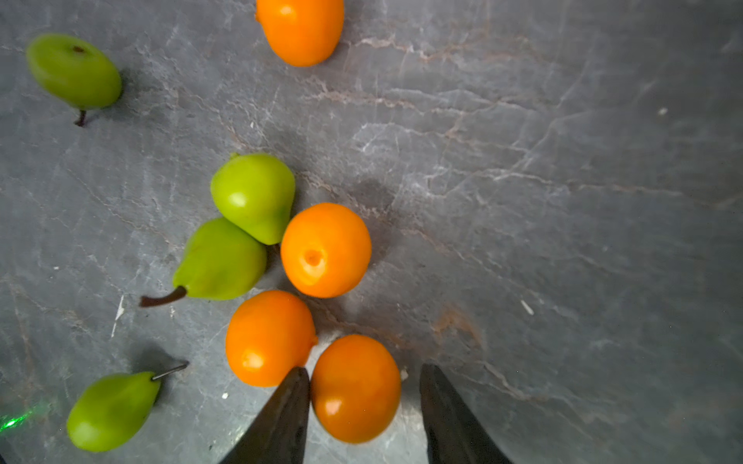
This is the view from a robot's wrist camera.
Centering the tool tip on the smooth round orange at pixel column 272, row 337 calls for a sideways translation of 3.1 centimeters left.
